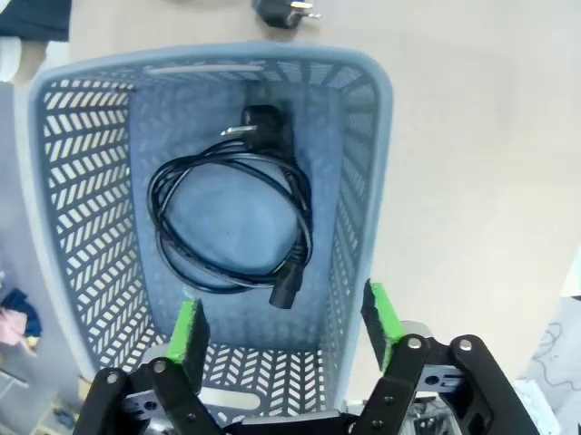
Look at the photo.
- The point at (269,214) is how far from the point at (57,411), in cm?
= 309.2
- i need the depth for the point at (57,411)
[cm]
= 197.6
- is the point at (187,274) more distant from the lens than the point at (39,402)
Reply YES or NO.
= NO
- For this photo, is the point at (396,304) or the point at (483,162) closer to the camera?
= point at (483,162)
- How far off is the point at (448,101) from the point at (187,274), in cm?
= 31.0
- Distance, the point at (396,304) to the point at (483,162), in cm?
= 17.3
- What's the camera's distance to the point at (448,101), in cm?
= 25.7
